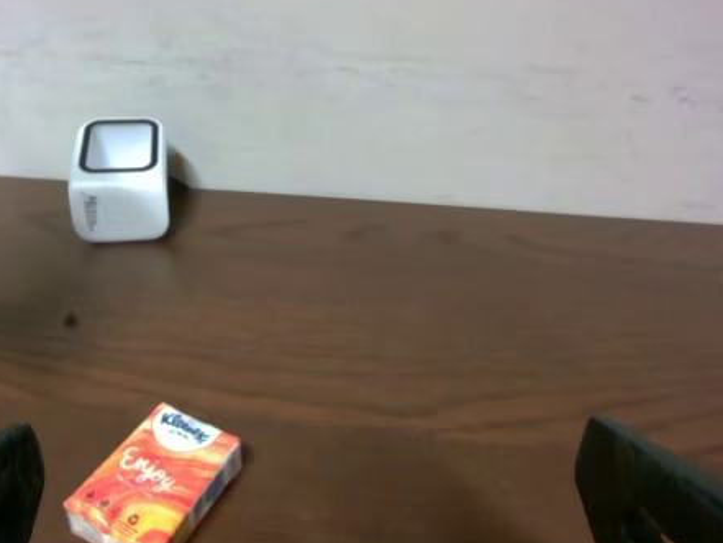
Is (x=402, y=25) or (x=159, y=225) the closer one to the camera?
(x=159, y=225)

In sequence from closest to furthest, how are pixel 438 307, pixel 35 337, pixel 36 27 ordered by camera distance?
pixel 35 337 → pixel 438 307 → pixel 36 27

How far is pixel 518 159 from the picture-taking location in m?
0.58

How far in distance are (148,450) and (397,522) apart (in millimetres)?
131

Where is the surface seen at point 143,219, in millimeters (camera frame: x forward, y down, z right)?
(470, -48, -200)

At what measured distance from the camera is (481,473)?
304 mm

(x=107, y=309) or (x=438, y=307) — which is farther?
(x=438, y=307)

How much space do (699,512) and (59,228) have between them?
1.805 feet

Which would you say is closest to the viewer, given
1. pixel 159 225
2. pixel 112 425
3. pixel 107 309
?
pixel 112 425

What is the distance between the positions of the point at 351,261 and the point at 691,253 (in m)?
0.34

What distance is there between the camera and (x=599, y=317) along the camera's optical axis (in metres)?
0.45

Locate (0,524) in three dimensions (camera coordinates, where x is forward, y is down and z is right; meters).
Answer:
(0.074, 0.038, -0.055)

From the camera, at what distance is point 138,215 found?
467mm

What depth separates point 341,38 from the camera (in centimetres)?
51.9

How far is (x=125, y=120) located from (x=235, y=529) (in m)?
0.42

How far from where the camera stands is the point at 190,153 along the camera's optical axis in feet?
1.90

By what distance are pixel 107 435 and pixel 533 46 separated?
1.611ft

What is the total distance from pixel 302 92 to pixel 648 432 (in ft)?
1.38

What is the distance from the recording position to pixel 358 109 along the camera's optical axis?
55.3 cm

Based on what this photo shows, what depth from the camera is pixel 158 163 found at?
0.48 metres

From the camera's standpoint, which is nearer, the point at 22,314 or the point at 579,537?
the point at 579,537

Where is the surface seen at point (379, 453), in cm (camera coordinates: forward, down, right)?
(30.8, 10.5, 1.0)

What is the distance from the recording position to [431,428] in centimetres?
32.9
